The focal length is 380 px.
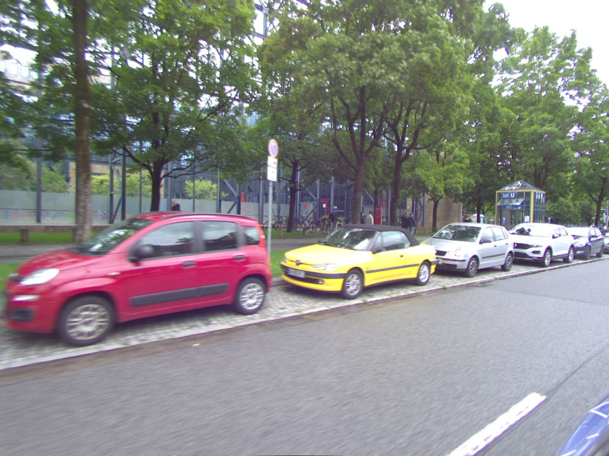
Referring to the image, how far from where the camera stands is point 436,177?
24382 millimetres

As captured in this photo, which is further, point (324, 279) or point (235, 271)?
point (324, 279)

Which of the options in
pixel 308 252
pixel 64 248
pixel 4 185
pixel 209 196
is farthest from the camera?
pixel 209 196

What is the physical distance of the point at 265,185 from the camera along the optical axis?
31.9 m

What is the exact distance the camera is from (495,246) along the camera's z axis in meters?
11.3

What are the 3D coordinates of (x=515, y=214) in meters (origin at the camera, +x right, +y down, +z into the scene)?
(15.73, -0.97, 28.43)

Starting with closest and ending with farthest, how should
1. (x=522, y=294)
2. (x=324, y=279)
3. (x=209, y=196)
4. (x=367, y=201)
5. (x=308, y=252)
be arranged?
1. (x=324, y=279)
2. (x=308, y=252)
3. (x=522, y=294)
4. (x=209, y=196)
5. (x=367, y=201)

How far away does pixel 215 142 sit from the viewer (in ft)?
46.0

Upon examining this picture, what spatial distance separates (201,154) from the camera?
1810 centimetres

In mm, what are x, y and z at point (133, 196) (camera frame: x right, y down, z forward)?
(-11547, -2068, 25383)

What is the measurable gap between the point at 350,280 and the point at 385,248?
1402 millimetres

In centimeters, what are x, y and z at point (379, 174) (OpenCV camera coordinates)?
(493, -335, 2478)

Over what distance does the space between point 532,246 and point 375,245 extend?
29.2 feet

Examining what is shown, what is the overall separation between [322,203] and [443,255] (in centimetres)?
2545

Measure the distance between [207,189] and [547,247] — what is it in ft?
90.3

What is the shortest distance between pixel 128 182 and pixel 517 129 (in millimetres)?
30925

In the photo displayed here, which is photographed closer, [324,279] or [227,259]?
[227,259]

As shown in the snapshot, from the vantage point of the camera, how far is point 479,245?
1069 cm

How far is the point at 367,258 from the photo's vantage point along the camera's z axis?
7.51 metres

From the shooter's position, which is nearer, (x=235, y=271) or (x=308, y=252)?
(x=235, y=271)

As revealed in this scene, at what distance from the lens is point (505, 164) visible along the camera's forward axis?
39.3 metres

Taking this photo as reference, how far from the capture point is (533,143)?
3172 cm

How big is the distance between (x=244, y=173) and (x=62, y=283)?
638 inches
